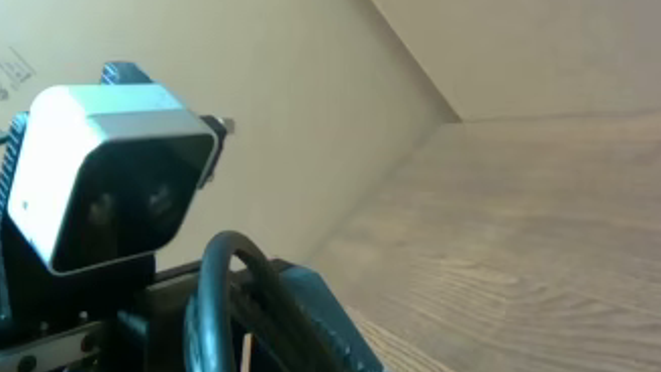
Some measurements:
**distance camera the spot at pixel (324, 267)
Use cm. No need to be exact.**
roughly 104 cm

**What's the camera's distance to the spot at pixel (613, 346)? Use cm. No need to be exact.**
roughly 56 cm

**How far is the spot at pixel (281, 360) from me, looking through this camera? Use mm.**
roughly 198 mm

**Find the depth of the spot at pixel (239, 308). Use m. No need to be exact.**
roughly 0.20 m

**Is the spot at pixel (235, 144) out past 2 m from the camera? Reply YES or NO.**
NO

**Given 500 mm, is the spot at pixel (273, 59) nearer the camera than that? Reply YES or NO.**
NO

